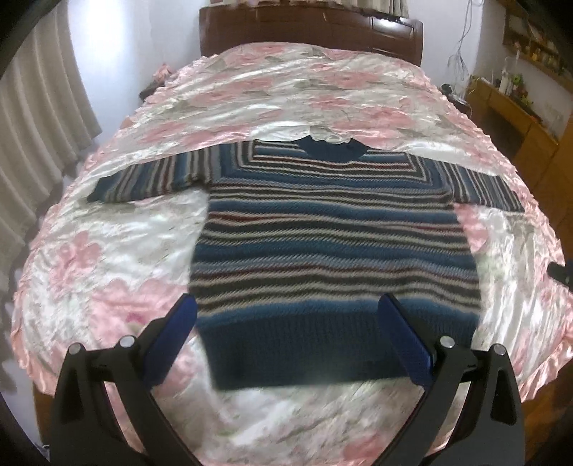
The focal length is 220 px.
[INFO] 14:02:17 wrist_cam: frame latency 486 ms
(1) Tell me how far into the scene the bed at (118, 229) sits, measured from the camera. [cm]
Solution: It's roughly 34.4 centimetres from the lens.
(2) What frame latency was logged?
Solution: The logged frame latency was 486 ms.
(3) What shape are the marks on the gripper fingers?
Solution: Round
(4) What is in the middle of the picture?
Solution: It is a striped long-sleeved sweater laid out flat.
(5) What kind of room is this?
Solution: It looks like a bedroom.
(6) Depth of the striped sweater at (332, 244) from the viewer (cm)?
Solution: I'd estimate 34.5 centimetres.
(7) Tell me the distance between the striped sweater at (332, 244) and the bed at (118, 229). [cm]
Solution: Estimated: 40.8 centimetres.
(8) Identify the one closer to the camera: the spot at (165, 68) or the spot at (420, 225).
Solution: The spot at (420, 225) is nearer.
